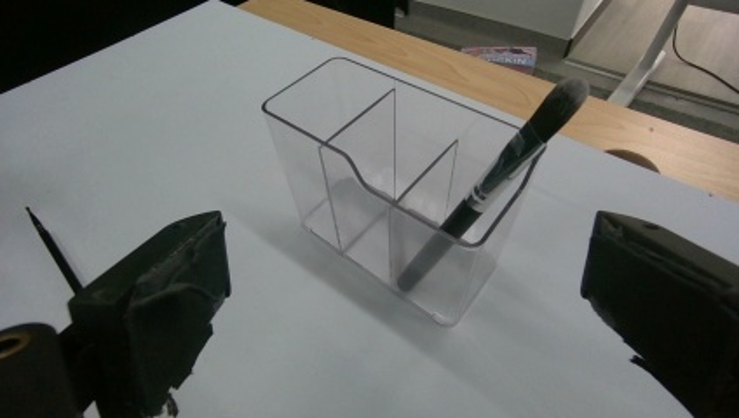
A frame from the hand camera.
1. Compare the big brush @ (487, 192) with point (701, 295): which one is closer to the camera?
point (701, 295)
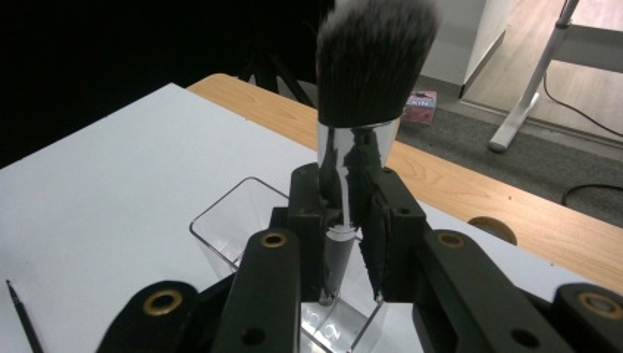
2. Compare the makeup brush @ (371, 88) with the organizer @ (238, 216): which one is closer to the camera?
the makeup brush
